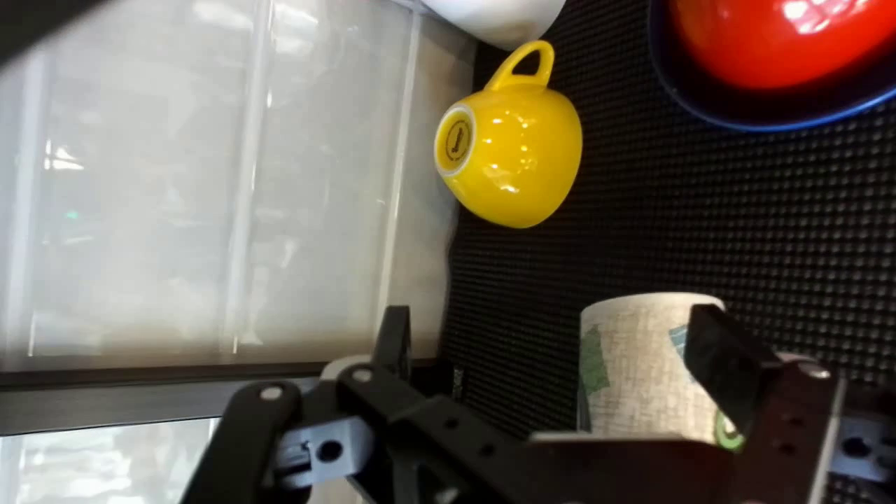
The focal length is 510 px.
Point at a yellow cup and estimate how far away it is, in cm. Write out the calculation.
Position in the image: (521, 154)
Edges: (457, 199), (570, 100)
Size in the image = √((570 - 457)² + (199 - 100)²) = 150 px
True size ≈ 9.0 cm
Depth = focal length · true size / size in the image = 510 · 9.0 / 150 = 30.6 cm
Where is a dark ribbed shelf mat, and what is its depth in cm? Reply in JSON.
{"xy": [700, 211], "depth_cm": 24.1}
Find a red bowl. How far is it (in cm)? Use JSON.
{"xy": [777, 42], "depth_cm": 18.2}
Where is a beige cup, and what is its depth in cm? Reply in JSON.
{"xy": [644, 365], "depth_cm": 19.4}
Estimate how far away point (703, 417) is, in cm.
18.2
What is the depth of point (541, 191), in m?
0.308
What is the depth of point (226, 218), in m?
0.314
